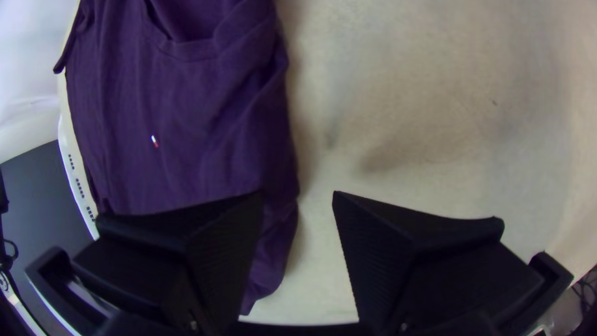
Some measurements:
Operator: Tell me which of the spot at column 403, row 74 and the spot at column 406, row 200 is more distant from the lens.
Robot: The spot at column 406, row 200
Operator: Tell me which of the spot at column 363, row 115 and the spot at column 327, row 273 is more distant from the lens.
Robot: The spot at column 327, row 273
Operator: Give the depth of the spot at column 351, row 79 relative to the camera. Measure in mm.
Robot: 106mm
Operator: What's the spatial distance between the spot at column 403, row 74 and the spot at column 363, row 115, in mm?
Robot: 31mm
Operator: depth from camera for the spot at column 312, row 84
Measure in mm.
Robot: 115mm
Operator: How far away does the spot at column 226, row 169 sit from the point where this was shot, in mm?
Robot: 119mm
